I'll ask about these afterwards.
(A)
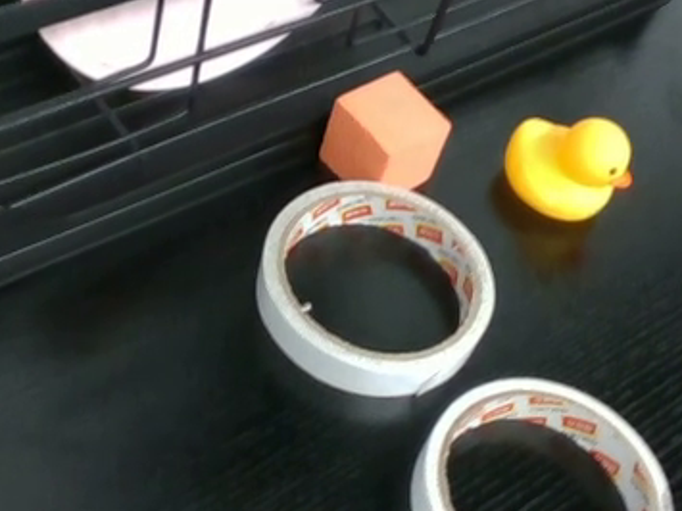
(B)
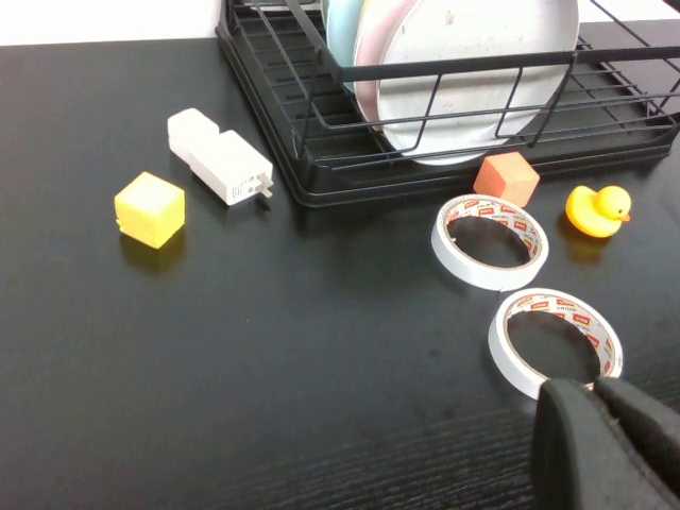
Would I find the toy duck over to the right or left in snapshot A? right
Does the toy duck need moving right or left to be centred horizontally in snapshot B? left
